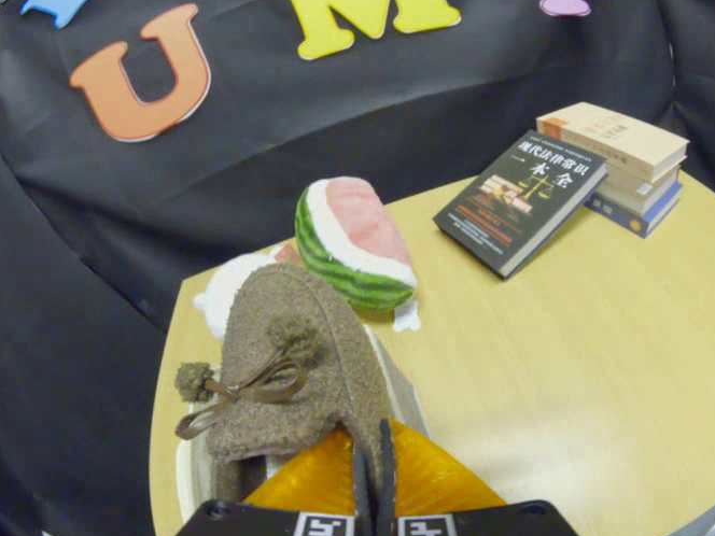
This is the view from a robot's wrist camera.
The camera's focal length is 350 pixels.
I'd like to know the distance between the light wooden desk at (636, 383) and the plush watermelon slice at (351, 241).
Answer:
Estimated: 42.2 cm.
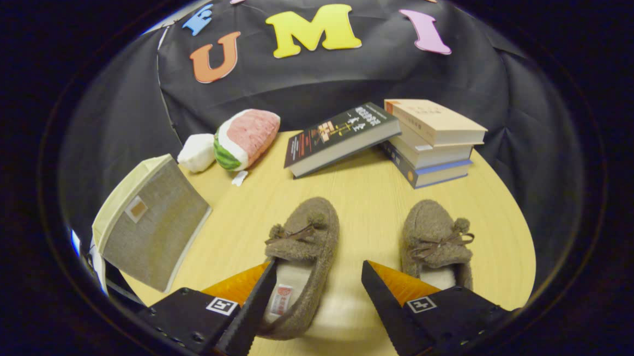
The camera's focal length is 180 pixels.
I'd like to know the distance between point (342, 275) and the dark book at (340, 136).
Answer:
Estimated: 29.9 cm.
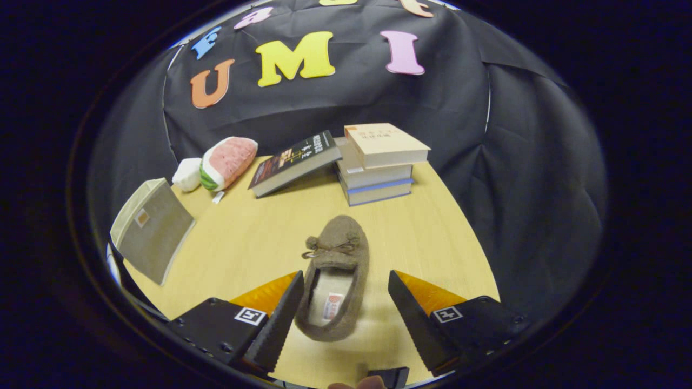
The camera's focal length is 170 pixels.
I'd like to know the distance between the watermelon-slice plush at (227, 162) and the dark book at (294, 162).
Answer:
Estimated: 27.1 cm.
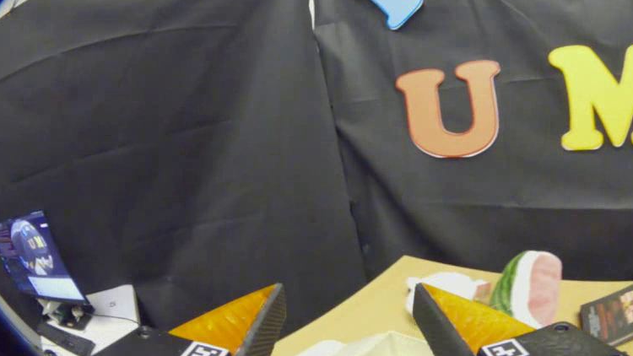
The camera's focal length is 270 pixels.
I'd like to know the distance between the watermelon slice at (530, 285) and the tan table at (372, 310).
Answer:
Estimated: 39.6 cm.
